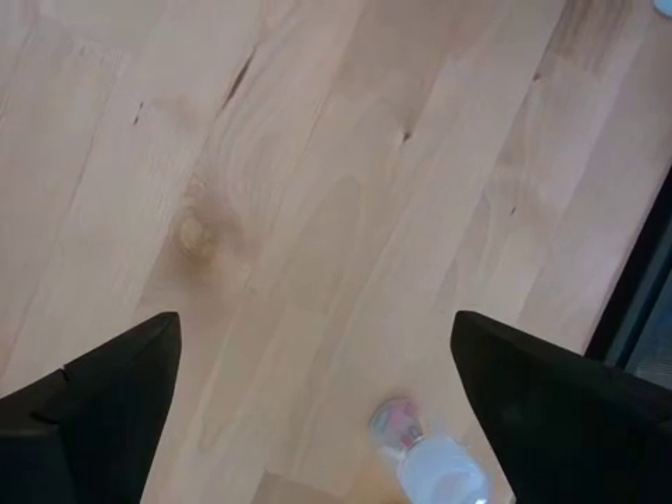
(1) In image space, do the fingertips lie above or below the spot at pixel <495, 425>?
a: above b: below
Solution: a
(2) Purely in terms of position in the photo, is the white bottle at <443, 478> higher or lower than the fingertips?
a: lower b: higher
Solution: a
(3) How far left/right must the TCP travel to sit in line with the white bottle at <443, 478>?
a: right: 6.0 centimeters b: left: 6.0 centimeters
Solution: a
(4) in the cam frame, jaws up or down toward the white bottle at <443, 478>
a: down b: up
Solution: a
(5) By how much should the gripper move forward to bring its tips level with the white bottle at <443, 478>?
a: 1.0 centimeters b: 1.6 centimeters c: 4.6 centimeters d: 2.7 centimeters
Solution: c
